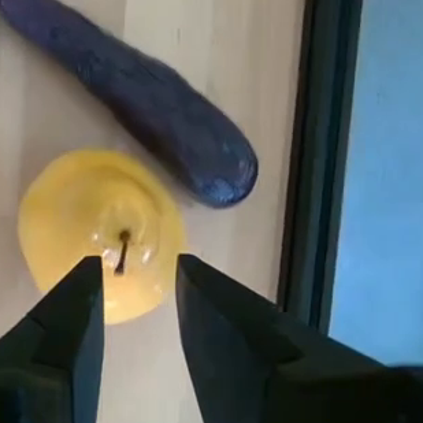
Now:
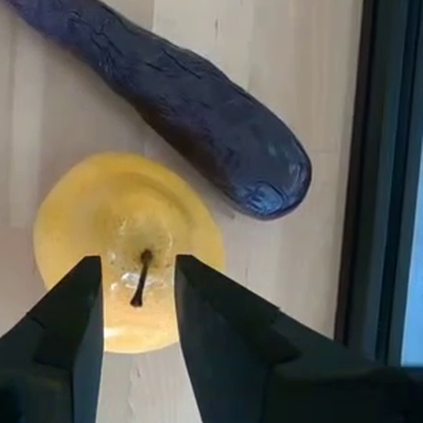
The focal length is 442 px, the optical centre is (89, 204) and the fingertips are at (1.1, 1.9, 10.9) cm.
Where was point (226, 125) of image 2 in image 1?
[188, 126]
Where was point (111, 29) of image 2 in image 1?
[89, 38]
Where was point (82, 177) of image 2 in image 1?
[63, 170]
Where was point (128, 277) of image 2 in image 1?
[108, 254]
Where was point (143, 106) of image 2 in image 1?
[116, 107]
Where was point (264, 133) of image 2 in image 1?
[219, 133]
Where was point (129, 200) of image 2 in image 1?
[106, 191]
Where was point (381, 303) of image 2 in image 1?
[314, 278]
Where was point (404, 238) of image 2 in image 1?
[333, 225]
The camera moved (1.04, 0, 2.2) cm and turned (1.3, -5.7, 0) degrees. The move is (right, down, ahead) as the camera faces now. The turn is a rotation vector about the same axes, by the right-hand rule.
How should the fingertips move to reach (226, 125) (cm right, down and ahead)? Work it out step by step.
Same point in image 1: (188, 126)
Lens distortion: small
Corrected for the turn = (188, 126) rotated by (-1.3, 5.7, 0) degrees = (235, 134)
Disparity in x = 235 - 226 = 9 px, too small to triangulate
Depth by eye ≈ 17.1 cm
Right of the camera = (x - centre x) · depth / focal length = (226 - 89) · 17.1 / 442 = 5.3 cm
Down from the camera = (y - centre y) · depth / focal length = (125 - 204) · 17.1 / 442 = -3.1 cm
Offset = (right, down, depth) - fingertips = (5.3, -3.1, 17.1) - (1.1, 1.9, 10.9) = (4.2, -5.0, 6.2) cm
Between the fingers? no
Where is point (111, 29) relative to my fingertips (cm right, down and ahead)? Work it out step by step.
Same point in image 1: (89, 38)
Lens distortion: small
Corrected for the turn = (89, 38) rotated by (-1.3, 5.7, 0) degrees = (133, 49)
Disparity in x = 133 - 111 = 22 px
Pixels from centre = 133 - 89 = 44 px
Depth = (focal length · move right - pixels from centre · move ahead) / disparity = (442 · 1.04 - 44 · 2.2) / 22 = (459.68 - 96.8) / 22 = 362.88 / 22 = 16.5 cm
Right of the camera = (x - centre x) · depth / focal length = (111 - 89) · 16.5 / 442 = 0.8 cm
Down from the camera = (y - centre y) · depth / focal length = (29 - 204) · 16.5 / 442 = -6.5 cm
Offset = (right, down, depth) - fingertips = (0.8, -6.5, 16.5) - (1.1, 1.9, 10.9) = (-0.3, -8.4, 5.6) cm
Between the fingers? no
